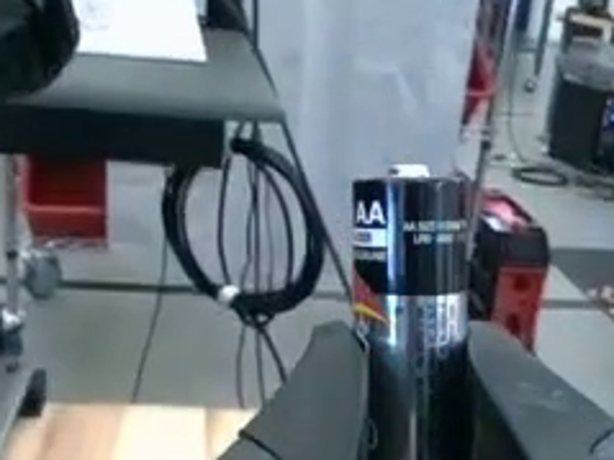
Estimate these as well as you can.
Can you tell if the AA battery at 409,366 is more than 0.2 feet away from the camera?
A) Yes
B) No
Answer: A
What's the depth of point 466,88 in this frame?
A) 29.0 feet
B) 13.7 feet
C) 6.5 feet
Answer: C
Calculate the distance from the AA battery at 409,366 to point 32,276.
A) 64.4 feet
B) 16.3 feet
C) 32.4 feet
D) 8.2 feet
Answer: D
